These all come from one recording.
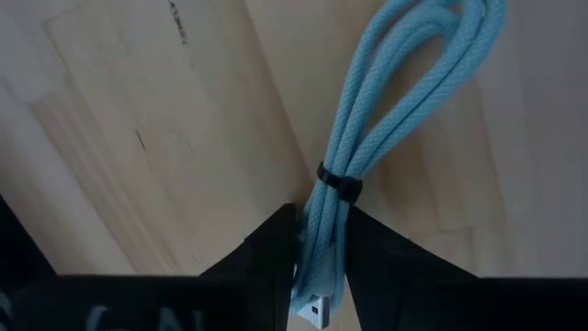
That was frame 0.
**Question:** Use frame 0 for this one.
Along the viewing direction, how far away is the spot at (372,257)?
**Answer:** Roughly 0.075m.

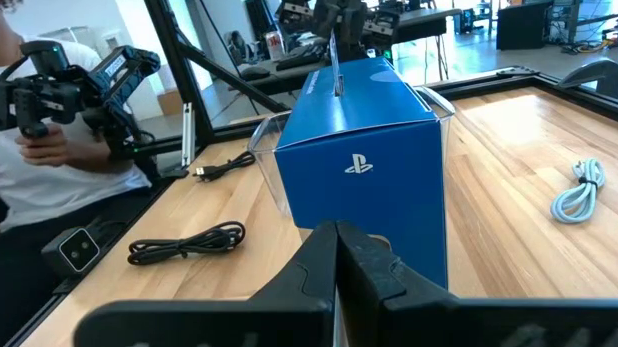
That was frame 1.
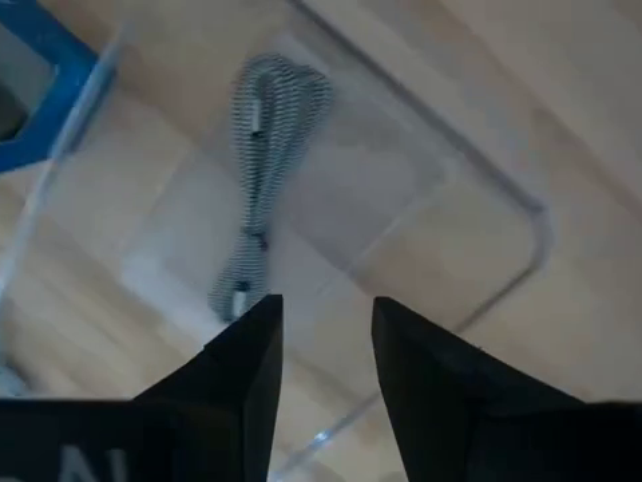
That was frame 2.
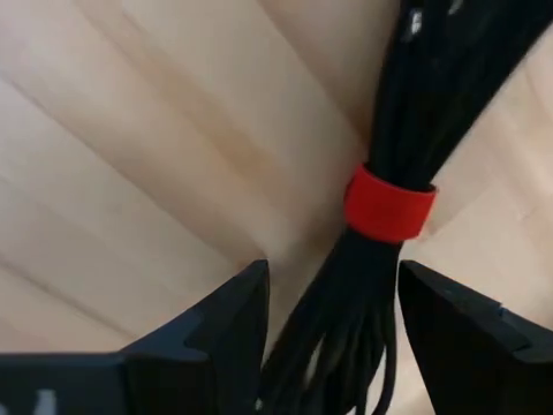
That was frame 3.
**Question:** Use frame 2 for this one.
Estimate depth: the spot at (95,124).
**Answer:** Roughly 0.254m.

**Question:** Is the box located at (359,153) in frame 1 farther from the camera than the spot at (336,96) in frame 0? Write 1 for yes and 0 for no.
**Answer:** 1

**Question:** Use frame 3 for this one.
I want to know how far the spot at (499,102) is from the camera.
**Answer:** Roughly 0.104m.

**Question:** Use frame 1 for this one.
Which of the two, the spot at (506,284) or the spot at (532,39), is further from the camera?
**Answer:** The spot at (532,39).

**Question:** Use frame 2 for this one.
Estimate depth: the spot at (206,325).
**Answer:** Roughly 0.295m.

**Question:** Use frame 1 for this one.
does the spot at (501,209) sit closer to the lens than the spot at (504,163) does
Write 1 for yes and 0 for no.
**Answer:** 1

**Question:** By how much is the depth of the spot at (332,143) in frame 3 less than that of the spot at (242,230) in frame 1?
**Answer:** 0.284m.

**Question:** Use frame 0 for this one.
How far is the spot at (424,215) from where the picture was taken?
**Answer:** Roughly 0.085m.

